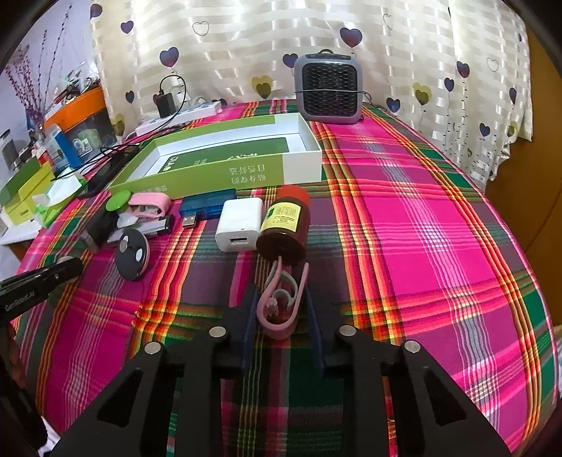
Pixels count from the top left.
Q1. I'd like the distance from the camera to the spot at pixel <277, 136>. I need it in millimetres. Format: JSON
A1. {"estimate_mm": 301}

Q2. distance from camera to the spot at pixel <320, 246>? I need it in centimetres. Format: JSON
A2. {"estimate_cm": 15.4}

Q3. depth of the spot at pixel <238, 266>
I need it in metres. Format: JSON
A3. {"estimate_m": 0.148}

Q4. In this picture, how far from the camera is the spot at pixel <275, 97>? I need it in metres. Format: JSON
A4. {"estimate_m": 0.528}

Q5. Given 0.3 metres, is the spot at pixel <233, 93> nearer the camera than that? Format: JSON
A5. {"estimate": false}

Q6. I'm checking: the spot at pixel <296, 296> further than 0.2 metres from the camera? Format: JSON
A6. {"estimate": false}

